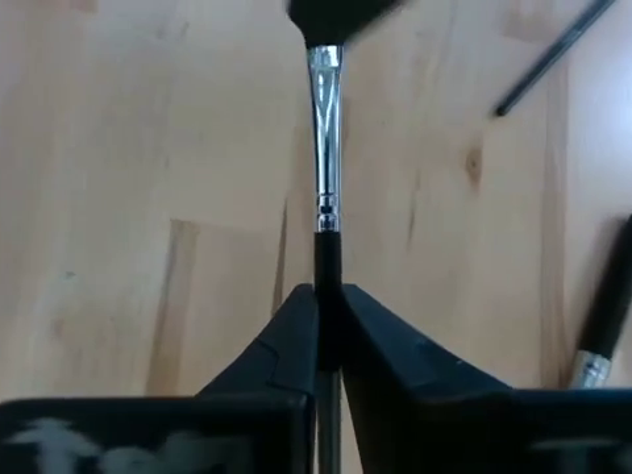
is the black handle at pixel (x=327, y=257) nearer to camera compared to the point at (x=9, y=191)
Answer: Yes
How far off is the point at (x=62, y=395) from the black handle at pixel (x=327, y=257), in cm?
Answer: 11.3 cm
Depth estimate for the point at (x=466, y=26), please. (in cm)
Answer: 20.2 cm, roughly.
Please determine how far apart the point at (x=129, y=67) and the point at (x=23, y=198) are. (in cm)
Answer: It comes to 6.4 cm.
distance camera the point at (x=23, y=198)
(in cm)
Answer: Looks like 15.1 cm.
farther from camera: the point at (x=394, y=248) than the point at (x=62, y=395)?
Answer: Yes
